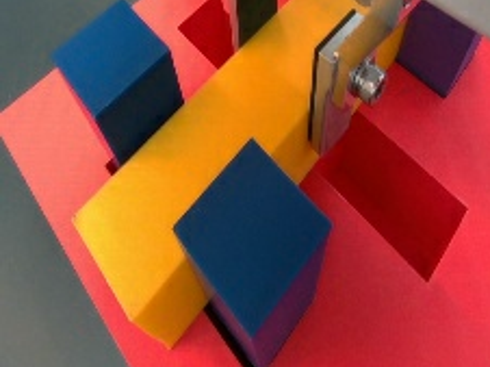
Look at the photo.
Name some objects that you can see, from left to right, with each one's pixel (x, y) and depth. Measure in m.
blue and purple block: [124, 79], 0.110 m
purple block: [436, 48], 0.160 m

